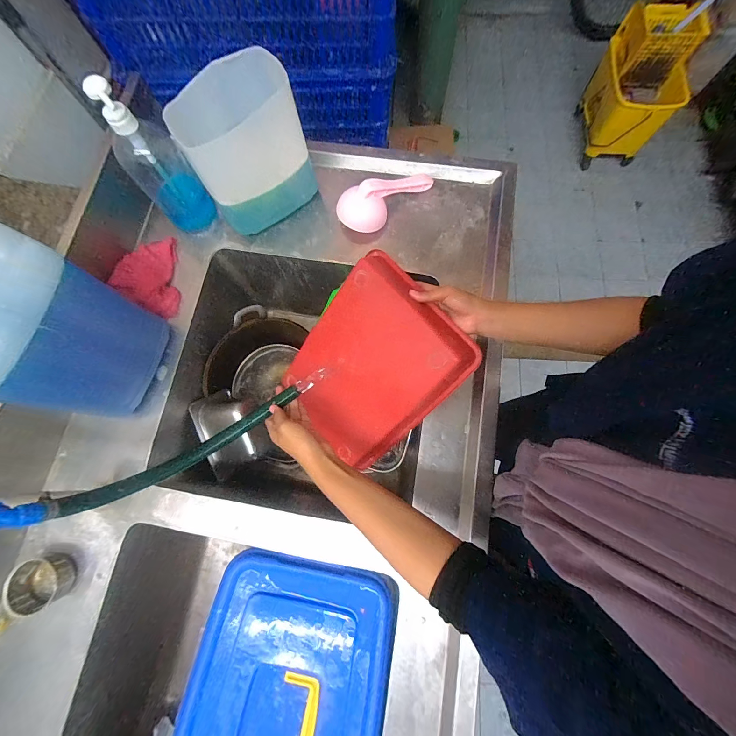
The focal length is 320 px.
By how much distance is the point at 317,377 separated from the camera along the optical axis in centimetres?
54.0

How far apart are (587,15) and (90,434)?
260.5cm

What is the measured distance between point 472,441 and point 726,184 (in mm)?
1728

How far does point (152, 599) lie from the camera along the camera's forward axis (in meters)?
0.679

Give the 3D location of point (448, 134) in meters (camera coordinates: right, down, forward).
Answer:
(0.365, -1.060, 1.466)

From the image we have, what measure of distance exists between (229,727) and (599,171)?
7.078ft

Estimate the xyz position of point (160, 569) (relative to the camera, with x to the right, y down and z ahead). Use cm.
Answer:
(-45.2, 44.1, 70.6)

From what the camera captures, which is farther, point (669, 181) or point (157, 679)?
point (669, 181)

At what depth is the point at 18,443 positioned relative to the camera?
18.56 inches

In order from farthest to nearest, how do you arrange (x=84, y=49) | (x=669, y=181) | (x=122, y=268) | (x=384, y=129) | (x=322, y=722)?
1. (x=669, y=181)
2. (x=84, y=49)
3. (x=384, y=129)
4. (x=122, y=268)
5. (x=322, y=722)

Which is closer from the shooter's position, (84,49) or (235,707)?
(235,707)

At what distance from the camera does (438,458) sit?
534 millimetres

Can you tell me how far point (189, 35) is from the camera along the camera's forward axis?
0.583 m

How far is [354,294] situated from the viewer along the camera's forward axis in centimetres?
52.4

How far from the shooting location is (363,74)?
662 mm

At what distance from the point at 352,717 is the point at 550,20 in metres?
2.525

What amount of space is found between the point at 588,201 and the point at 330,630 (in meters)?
1.883

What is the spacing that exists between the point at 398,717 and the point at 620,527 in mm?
467

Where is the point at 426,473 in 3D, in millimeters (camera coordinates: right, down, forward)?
(96, 173, 530)

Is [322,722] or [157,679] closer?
[322,722]

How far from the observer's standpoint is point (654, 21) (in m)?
1.148

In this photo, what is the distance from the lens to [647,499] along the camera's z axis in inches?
8.06

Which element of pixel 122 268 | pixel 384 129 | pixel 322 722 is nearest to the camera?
pixel 322 722
